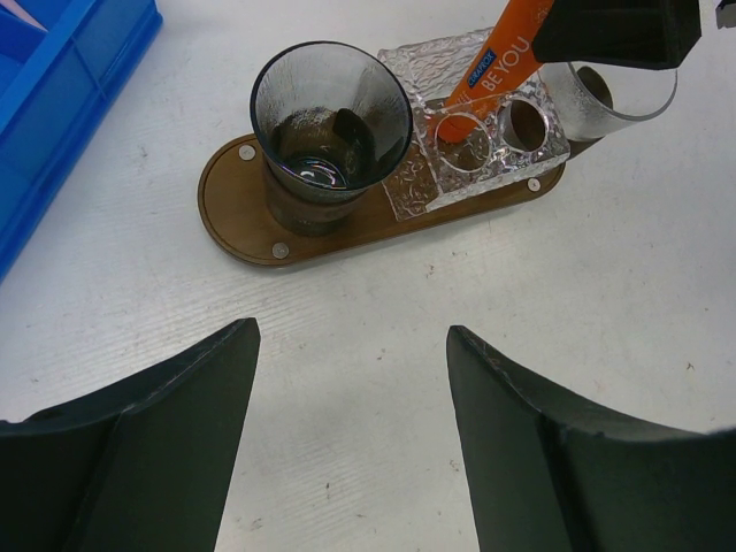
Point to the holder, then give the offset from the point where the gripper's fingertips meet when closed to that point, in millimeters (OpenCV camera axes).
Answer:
[483,144], offset (78, -102, 131)

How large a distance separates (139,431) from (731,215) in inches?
22.49

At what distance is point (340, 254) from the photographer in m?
0.354

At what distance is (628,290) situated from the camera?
411mm

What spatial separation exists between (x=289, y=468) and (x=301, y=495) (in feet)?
0.067

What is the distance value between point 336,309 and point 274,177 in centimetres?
12.8

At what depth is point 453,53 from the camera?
0.289m

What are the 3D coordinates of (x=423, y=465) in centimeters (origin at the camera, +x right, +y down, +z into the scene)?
(4.4, 13.8, 33.9)

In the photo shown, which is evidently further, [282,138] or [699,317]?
[699,317]

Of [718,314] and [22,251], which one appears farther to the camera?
[718,314]

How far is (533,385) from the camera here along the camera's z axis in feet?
0.301

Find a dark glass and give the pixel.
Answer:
(330,115)

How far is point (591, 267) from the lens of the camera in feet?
1.333

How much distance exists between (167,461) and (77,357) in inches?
10.43

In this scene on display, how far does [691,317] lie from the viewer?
0.422 metres

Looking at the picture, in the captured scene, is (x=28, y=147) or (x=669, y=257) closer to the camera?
(x=28, y=147)

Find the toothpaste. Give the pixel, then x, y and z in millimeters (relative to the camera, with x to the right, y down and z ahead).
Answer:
(506, 58), at (84, -133, 267)

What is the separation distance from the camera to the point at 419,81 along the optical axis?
274 millimetres

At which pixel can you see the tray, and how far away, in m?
(230,213), 0.314 m

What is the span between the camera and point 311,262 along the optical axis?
0.348 meters

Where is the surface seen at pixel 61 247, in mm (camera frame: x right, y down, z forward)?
(-210, -23, 310)
